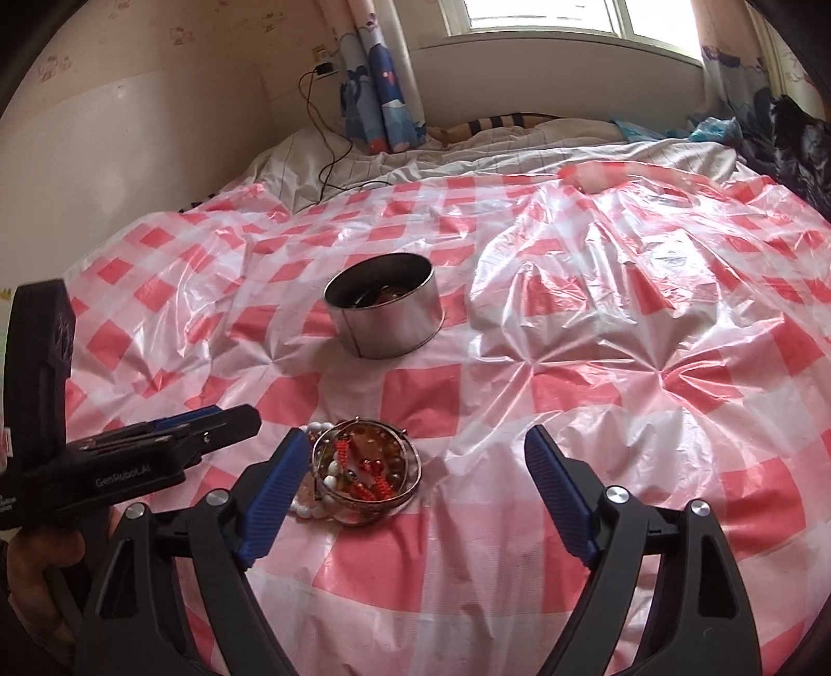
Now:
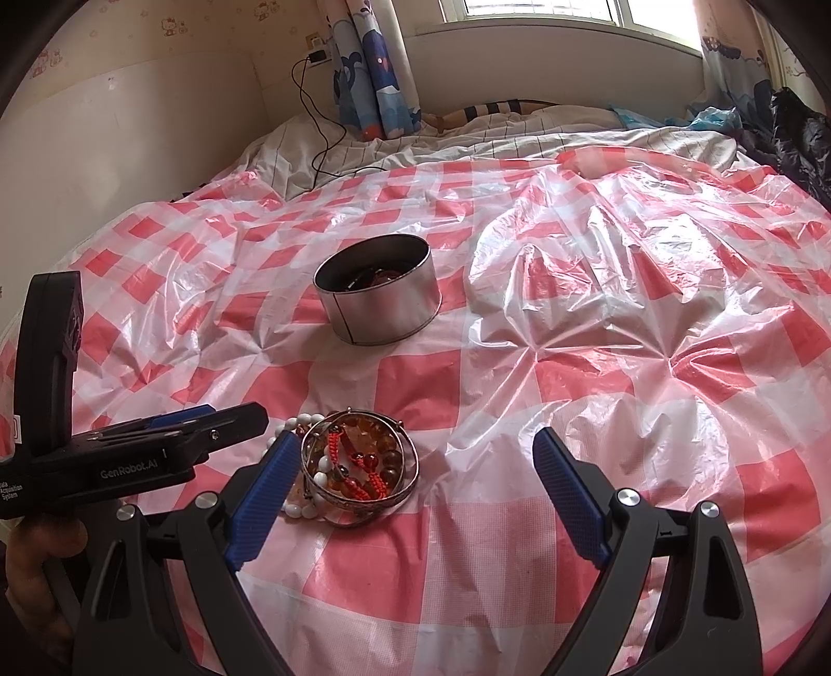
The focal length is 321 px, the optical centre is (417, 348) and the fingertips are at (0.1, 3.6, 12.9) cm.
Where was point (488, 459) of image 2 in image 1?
[484, 464]
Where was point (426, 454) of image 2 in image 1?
[428, 460]
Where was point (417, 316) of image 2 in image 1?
[421, 331]
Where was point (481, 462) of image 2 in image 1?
[478, 467]
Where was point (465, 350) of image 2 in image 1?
[465, 364]
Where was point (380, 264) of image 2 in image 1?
[386, 281]
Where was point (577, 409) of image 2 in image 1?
[567, 420]
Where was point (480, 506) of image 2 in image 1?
[476, 506]
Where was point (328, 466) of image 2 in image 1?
[338, 470]
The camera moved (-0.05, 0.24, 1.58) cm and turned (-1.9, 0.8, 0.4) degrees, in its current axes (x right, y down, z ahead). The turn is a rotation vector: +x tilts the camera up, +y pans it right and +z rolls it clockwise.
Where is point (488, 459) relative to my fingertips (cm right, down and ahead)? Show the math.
Match in image 1: (484, 464)
Lens distortion: small
With the camera's turn undone = (484, 464) rotated by (1.9, -0.8, -0.4) degrees = (479, 451)
Parallax in x = 479 - 488 = -9 px, too small to triangulate
Depth by eye ≈ 13.8 cm
Right of the camera ≈ 3.3 cm
Down from the camera ≈ 5.1 cm
Offset = (right, down, depth) - fingertips = (3.3, 5.1, 13.8) - (0.1, 3.6, 12.9) = (3.2, 1.5, 0.9) cm
Would the fingertips close on that exact spot? maybe
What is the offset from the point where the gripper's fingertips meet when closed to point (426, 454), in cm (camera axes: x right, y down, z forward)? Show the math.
Match in image 1: (428, 460)
Lens distortion: small
With the camera's turn undone = (428, 460) rotated by (1.9, -0.8, -0.4) degrees = (424, 448)
Parallax in y = 448 - 454 = -6 px, too small to triangulate
Depth by eye ≈ 16.2 cm
Right of the camera ≈ 0.5 cm
Down from the camera ≈ 5.5 cm
Offset = (right, down, depth) - fingertips = (0.5, 5.5, 16.2) - (0.1, 3.6, 12.9) = (0.4, 1.9, 3.3) cm
Would the fingertips close on that exact spot? no
